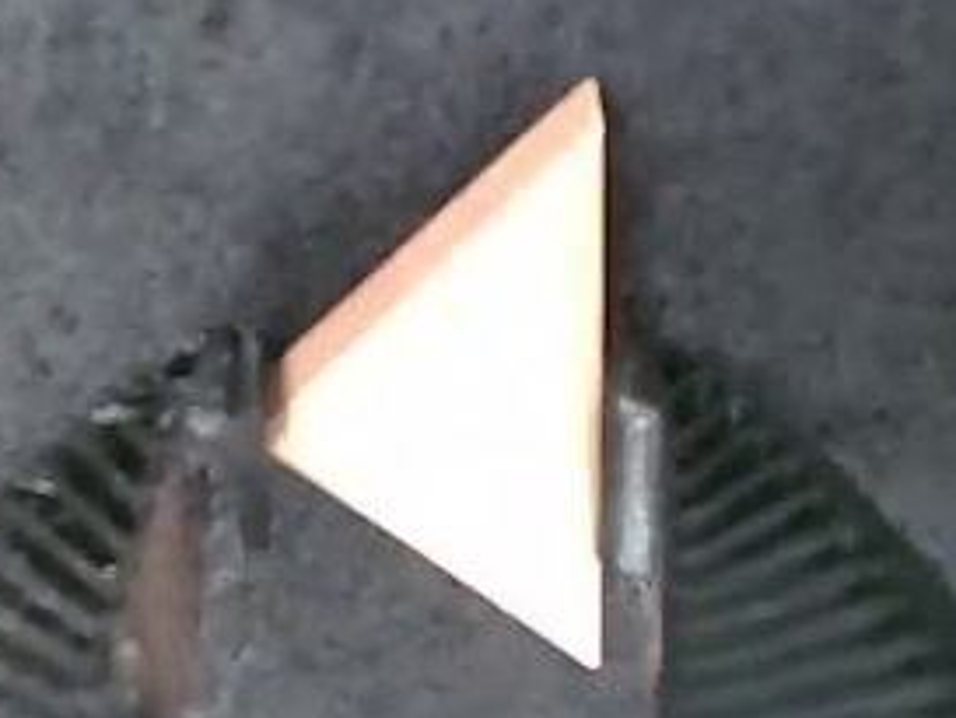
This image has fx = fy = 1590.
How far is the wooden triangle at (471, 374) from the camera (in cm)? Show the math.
Real size ≈ 2.3 cm
Edge pixels: (278, 374), (604, 374)
Size in the image = 604 − 278 = 326 px
Distance = focal length × real size / size in the image = 1590 × 2.3 / 326 = 11.2 cm
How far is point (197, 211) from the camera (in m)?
0.110
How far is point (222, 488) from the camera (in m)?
0.114
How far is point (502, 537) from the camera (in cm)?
11.7
